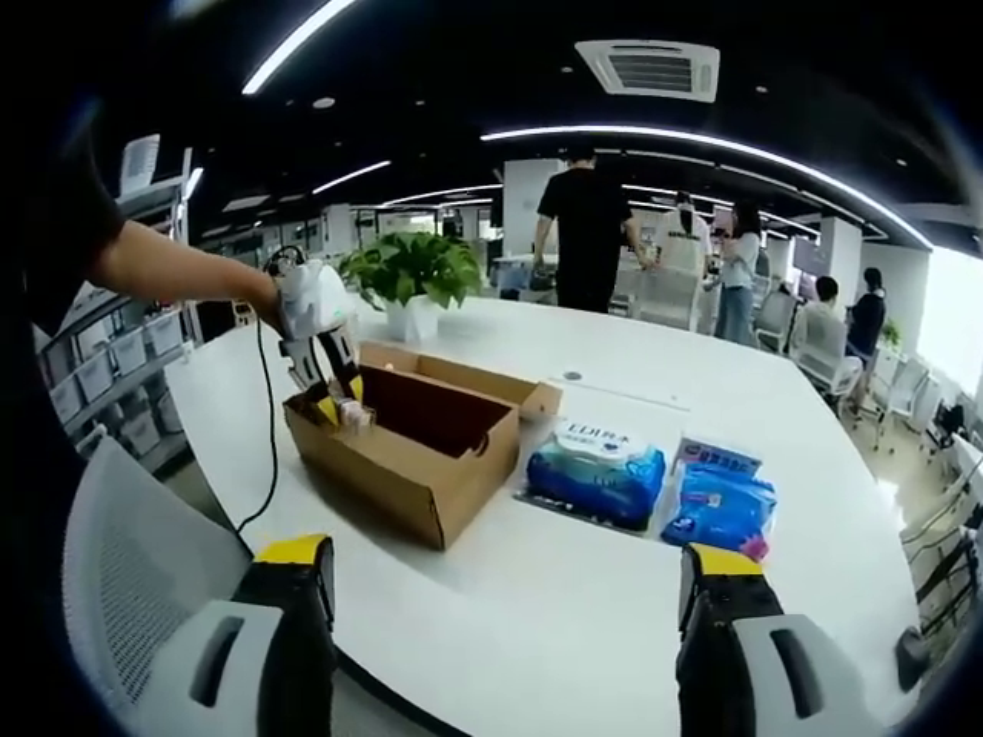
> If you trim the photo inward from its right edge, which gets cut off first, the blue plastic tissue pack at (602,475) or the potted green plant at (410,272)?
the blue plastic tissue pack
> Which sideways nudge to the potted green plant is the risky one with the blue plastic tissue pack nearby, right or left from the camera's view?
right
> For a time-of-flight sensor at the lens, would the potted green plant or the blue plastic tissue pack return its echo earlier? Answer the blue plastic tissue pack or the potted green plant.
the blue plastic tissue pack
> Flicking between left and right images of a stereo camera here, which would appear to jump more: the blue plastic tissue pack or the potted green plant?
the blue plastic tissue pack
